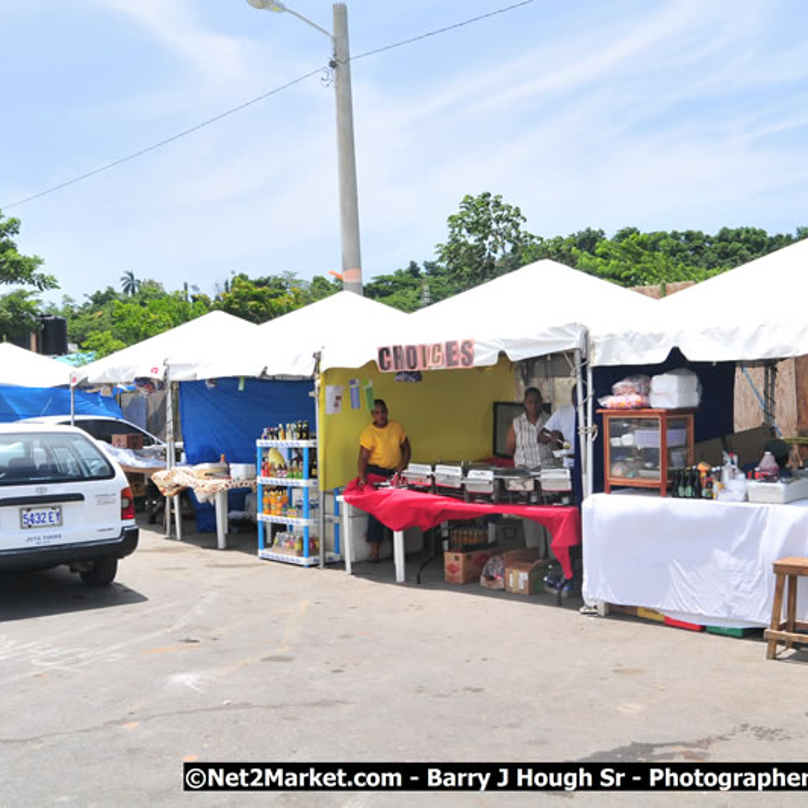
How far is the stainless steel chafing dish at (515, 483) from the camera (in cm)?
824.2
